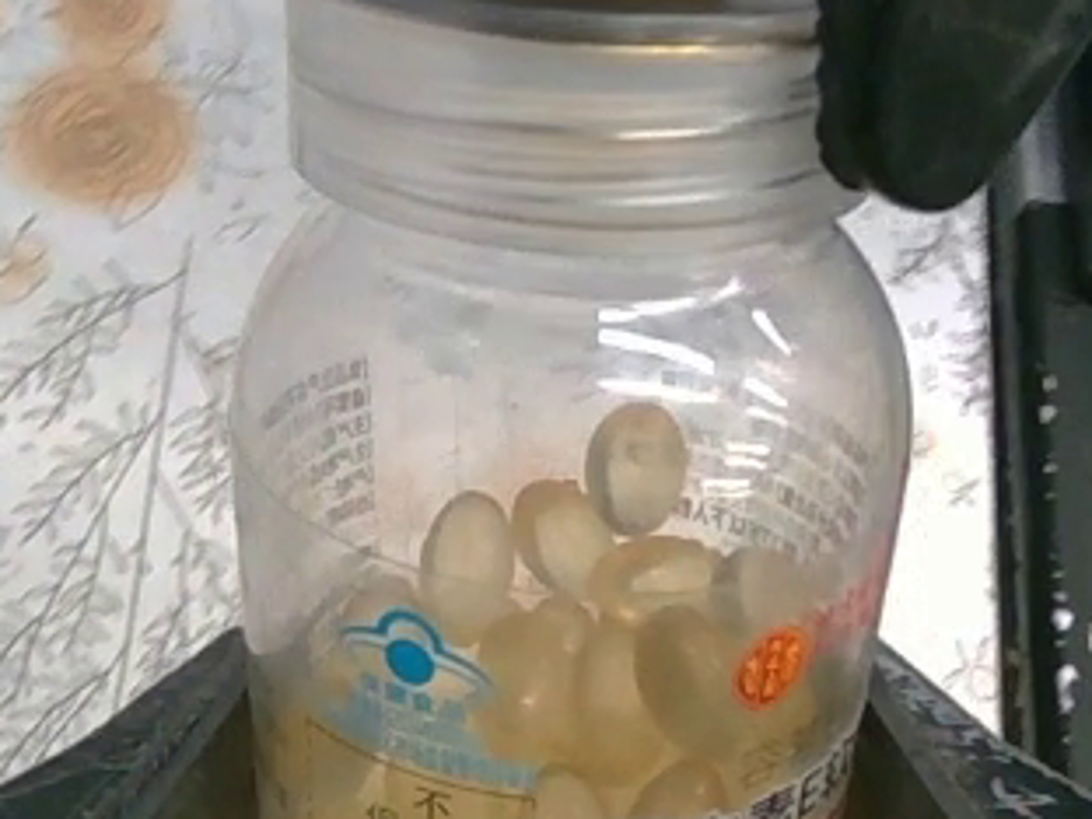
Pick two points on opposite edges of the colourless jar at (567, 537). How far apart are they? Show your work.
True span ~ 4.7 cm
Opposite edges: (239, 537), (890, 537)
Span in the image = 890 - 239 = 651 px
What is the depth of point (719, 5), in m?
0.08
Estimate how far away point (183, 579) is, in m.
0.33
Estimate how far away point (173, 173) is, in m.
0.38
